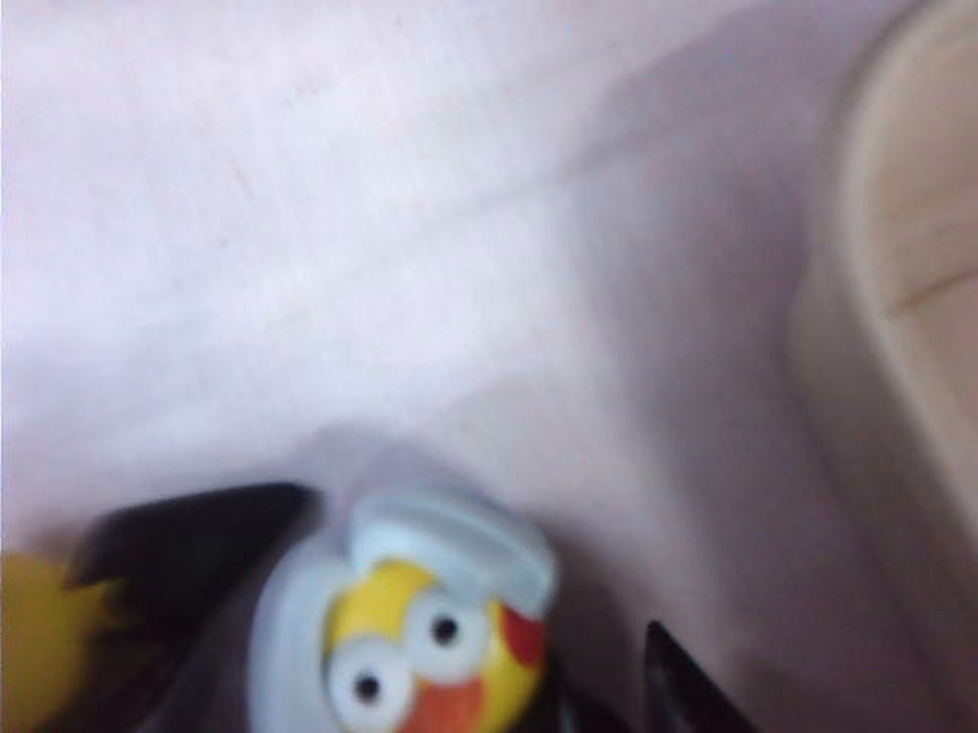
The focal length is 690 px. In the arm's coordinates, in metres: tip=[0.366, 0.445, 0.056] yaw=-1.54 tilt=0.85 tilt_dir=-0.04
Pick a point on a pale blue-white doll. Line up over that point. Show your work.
Pale blue-white doll: pixel (405, 632)
Spot straight below the gripper: (432, 634)
Offset right in the picture ~ -0.003 m
Offset up in the picture ~ 0.001 m
Picture right, in the arm's axes = (cos(yaw), sin(yaw)) = (cos(-1.54), sin(-1.54)) = (0.031, -1.000)
Picture up, in the arm's axes = (-sin(yaw), cos(yaw)) = (1.000, 0.031)
Move = offset right * picture right + offset up * picture up = -0.003 * (0.031, -1.000) + 0.001 * (1.000, 0.031) = (0.001, 0.003) m
Target = tip + move = (0.366, 0.445) + (0.001, 0.003) = (0.367, 0.448) m
Length of the move = sqrt(0.001**2 + 0.003**2) = 0.003 m
Already lined up (within 0.02 m)? 0.003 < 0.02, so yes
